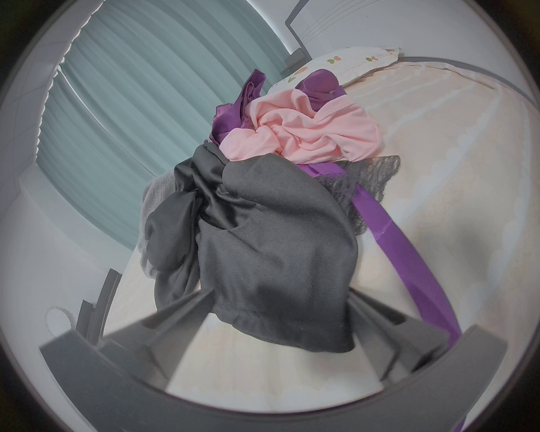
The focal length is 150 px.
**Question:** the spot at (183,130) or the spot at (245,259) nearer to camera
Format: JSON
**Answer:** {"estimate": "spot at (245,259)"}

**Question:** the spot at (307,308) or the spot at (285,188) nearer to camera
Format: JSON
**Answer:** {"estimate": "spot at (307,308)"}

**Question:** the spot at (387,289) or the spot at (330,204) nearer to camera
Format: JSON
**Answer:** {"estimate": "spot at (387,289)"}

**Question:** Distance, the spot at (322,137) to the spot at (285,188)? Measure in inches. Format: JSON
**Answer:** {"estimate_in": 3.0}

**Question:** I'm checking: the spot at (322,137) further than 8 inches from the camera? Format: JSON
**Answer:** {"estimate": false}

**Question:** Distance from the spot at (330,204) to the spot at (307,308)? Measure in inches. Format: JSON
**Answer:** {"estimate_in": 2.8}

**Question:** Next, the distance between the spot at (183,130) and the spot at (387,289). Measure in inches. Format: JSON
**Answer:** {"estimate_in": 60.8}

